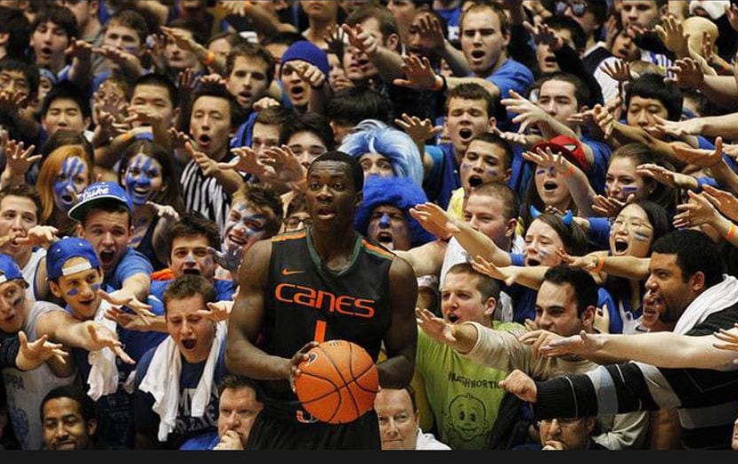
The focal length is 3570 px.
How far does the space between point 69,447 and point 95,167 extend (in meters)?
3.08

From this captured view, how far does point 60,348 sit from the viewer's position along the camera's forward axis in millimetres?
17006

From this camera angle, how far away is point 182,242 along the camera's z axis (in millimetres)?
17693

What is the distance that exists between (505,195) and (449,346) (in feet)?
3.73

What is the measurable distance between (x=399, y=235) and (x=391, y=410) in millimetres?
1612

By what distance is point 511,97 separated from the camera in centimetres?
1892

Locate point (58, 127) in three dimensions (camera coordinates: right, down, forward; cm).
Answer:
(-177, -59, 2039)

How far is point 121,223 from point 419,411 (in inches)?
84.6

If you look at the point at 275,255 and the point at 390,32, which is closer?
the point at 275,255

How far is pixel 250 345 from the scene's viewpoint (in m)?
14.8

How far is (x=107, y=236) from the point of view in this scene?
17.9 m

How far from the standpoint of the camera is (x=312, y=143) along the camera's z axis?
1879 centimetres

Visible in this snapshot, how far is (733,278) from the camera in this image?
54.4 ft

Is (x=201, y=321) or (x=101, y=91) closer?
(x=201, y=321)

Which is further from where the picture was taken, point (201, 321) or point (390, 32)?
point (390, 32)

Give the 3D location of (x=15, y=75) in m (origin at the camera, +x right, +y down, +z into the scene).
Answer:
(-2.11, -0.93, 21.28)

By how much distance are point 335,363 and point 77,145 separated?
5214 millimetres

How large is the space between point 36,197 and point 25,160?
2.52 feet

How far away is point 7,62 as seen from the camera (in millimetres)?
21452

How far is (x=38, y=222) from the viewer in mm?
18452

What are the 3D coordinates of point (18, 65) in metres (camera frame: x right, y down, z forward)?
(-2.10, -1.00, 21.41)
